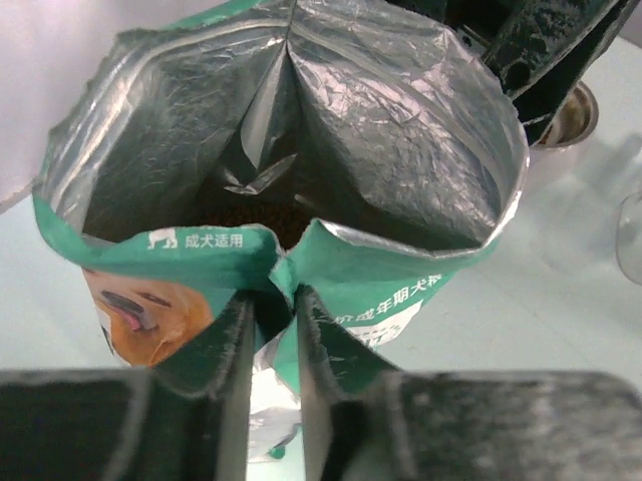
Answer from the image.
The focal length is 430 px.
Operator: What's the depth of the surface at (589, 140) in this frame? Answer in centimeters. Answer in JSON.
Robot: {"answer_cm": 52.5}
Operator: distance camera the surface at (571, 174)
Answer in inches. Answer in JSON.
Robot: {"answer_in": 21.8}
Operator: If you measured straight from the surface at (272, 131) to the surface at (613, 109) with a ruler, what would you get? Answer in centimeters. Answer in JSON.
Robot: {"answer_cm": 58.5}
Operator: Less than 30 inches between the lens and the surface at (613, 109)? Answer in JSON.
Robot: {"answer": true}
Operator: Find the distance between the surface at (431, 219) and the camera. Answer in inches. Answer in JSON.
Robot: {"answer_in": 6.8}
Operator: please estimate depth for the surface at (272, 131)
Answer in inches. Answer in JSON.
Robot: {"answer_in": 7.7}
